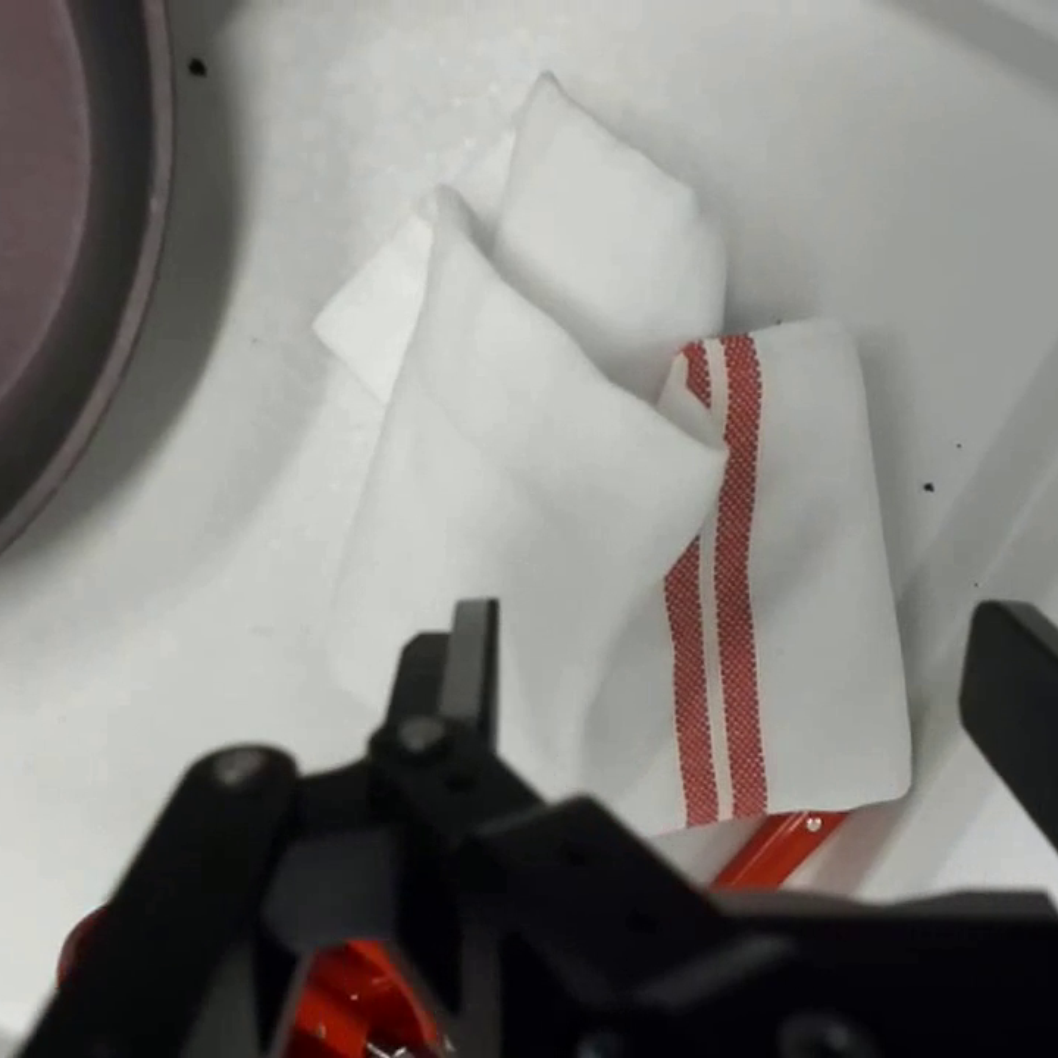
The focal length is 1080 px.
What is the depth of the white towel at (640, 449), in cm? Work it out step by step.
True span ≈ 13.7 cm
Opposite edges: (367, 483), (866, 422)
Apparent span = √((866 - 367)² + (483 - 422)²) = 503 px
Distance from the camera = focal length × true span / apparent span = 1080 × 13.7 / 503 = 29.4 cm
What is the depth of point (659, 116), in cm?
30.8
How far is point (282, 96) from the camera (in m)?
0.307
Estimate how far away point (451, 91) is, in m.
0.307
